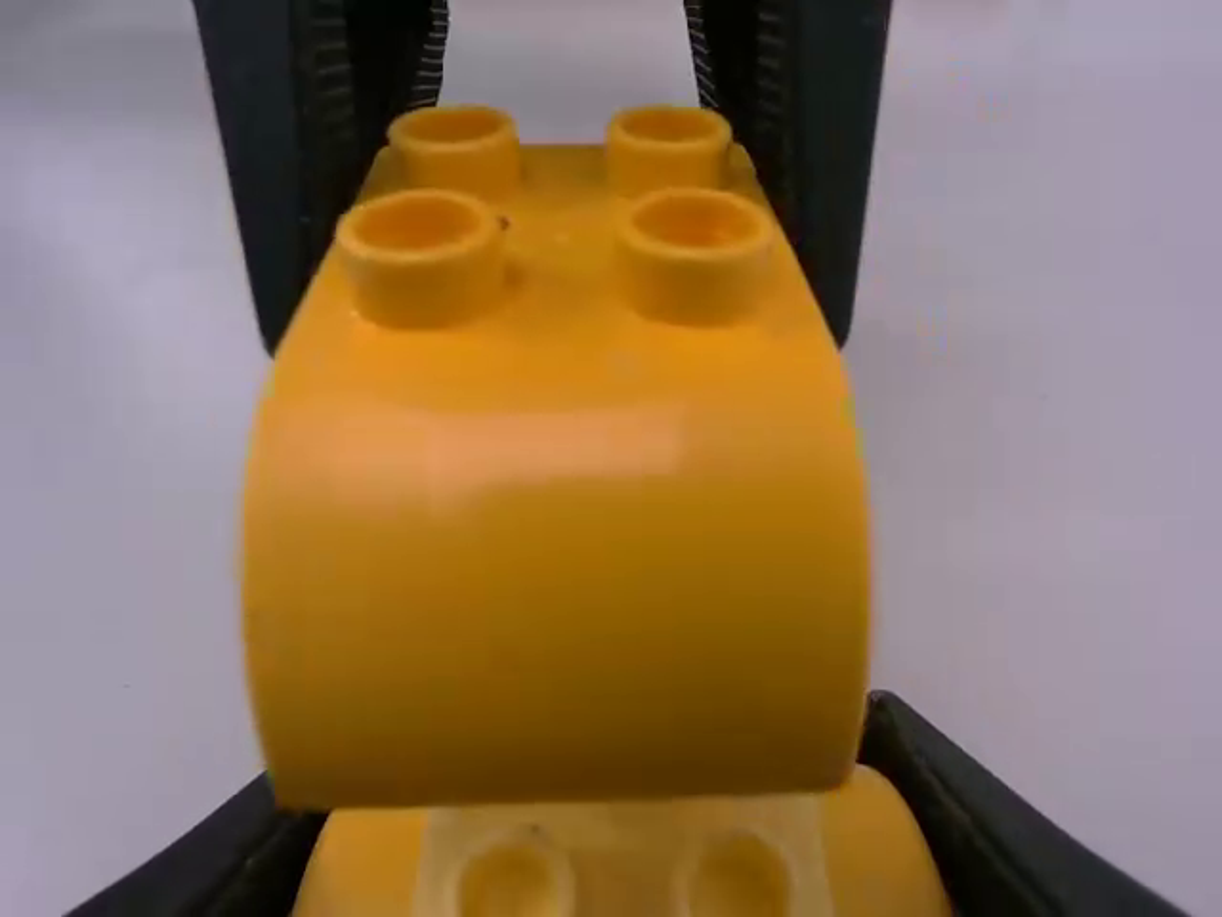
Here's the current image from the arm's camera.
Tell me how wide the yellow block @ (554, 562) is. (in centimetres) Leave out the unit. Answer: 3.3
